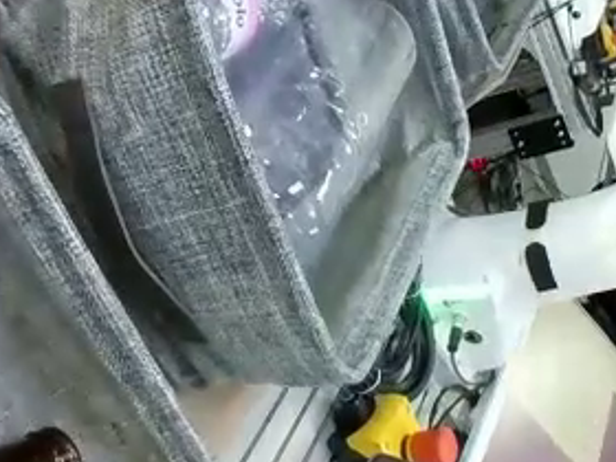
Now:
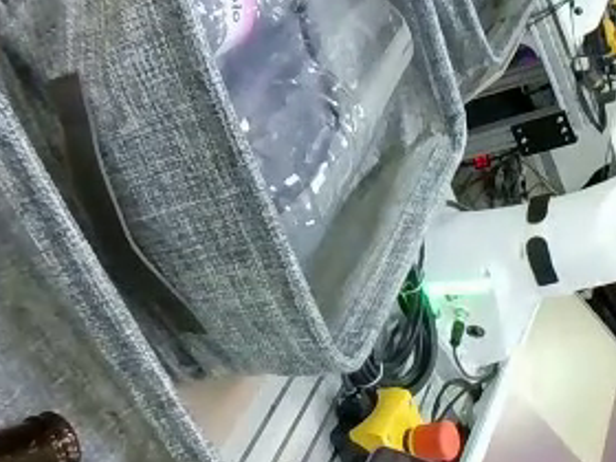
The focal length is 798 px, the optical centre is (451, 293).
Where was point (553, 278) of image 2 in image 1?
[551, 284]
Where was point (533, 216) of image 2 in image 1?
[532, 222]
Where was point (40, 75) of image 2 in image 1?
[42, 80]
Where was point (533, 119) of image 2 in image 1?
[530, 123]
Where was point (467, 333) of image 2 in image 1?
[465, 338]
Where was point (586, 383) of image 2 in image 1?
[583, 389]
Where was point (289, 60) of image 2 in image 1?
[292, 65]
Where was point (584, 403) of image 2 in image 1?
[580, 408]
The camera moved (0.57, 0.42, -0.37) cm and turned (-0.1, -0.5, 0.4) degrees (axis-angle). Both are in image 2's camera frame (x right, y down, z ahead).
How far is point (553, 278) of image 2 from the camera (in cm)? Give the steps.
Same point in image 1: (551, 284)
Lens distortion: small
Corrected for the turn = (551, 284) rotated by (0.1, 0.5, -0.4) degrees = (558, 282)
Disparity in x = 558 - 553 = 5 px, too small to triangulate
Depth ≈ 87.6 cm
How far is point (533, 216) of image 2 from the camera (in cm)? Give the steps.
Same point in image 1: (532, 222)
Lens distortion: small
Corrected for the turn = (532, 222) rotated by (0.1, 0.5, -0.4) degrees = (539, 220)
Disparity in x = 539 - 533 = 6 px, too small to triangulate
Depth ≈ 86.9 cm
